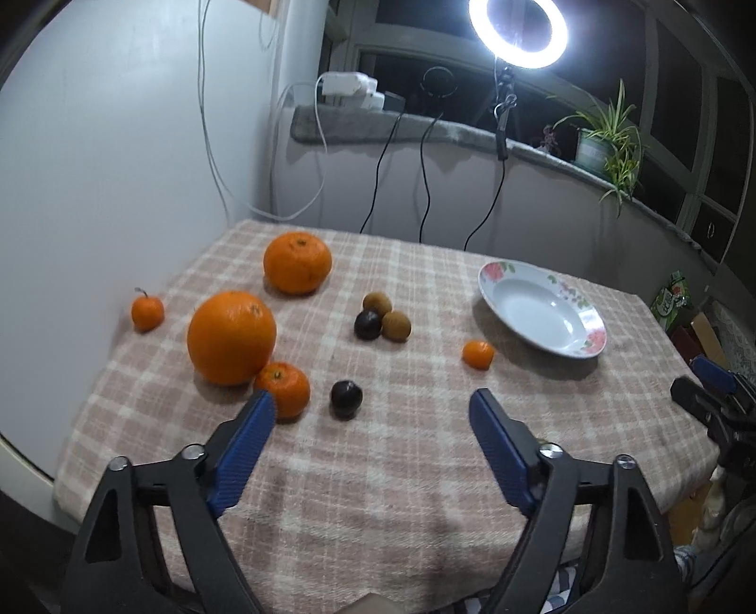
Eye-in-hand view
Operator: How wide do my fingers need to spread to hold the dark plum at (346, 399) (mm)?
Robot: Close to 22 mm.
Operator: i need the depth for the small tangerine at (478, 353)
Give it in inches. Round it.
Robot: Close to 10 in.
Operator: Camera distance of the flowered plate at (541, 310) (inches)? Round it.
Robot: Maybe 13 in.
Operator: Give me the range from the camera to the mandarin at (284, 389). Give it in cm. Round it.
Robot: It's roughly 17 cm from the lens.
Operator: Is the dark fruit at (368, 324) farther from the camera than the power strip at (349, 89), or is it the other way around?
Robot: The power strip is further.
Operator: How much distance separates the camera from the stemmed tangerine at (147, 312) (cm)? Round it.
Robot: Estimated at 22 cm.
